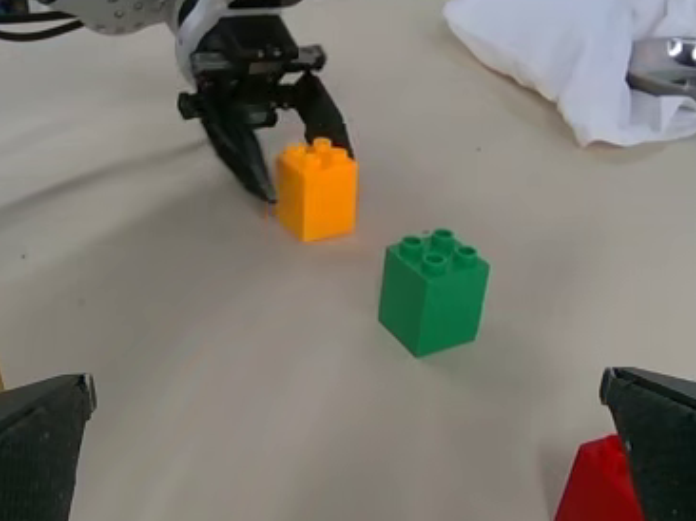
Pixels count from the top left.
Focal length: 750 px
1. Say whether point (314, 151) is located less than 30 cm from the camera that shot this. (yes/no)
no
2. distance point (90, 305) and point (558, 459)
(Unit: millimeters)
213 mm
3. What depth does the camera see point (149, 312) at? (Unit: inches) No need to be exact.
13 in
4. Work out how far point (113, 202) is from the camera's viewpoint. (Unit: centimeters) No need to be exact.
42 cm
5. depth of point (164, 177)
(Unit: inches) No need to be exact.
18 in
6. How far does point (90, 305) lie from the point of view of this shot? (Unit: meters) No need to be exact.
0.34 m
